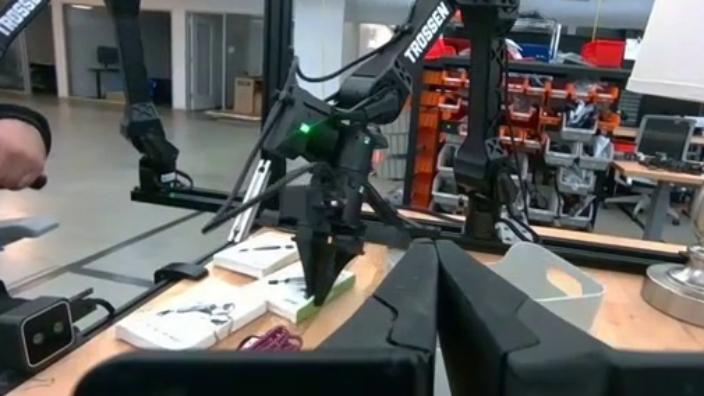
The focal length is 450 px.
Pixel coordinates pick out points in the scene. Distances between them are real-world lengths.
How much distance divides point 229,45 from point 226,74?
0.300m

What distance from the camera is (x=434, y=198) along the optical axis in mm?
2251

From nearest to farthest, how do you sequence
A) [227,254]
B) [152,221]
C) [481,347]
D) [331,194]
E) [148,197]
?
[481,347], [331,194], [227,254], [148,197], [152,221]

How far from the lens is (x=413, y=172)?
2439mm

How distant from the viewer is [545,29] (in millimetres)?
3223

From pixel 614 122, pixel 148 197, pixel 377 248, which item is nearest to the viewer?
pixel 377 248

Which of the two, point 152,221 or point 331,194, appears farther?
point 152,221

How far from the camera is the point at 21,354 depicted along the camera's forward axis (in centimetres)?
38.5

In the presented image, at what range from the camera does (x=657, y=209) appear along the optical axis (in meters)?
2.073

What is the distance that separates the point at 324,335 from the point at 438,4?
409 mm

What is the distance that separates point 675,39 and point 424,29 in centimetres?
28.3

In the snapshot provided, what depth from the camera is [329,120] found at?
1.605ft

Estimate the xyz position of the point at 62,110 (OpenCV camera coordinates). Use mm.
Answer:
(-3066, -933, 5017)

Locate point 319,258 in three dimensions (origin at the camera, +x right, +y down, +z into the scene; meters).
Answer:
(-0.034, 0.066, 0.511)

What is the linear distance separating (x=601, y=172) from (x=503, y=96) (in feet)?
5.218

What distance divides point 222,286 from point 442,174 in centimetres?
179.9

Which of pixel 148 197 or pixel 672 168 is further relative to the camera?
pixel 672 168

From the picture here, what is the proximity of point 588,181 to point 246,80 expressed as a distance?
147.37 inches

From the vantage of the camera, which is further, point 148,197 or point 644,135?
point 644,135

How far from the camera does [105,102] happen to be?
4866 mm

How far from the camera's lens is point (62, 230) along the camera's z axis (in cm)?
269.7

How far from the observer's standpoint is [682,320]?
51.6 centimetres

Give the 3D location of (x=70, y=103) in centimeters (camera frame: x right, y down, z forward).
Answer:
(-299.2, -101.2, 503.2)
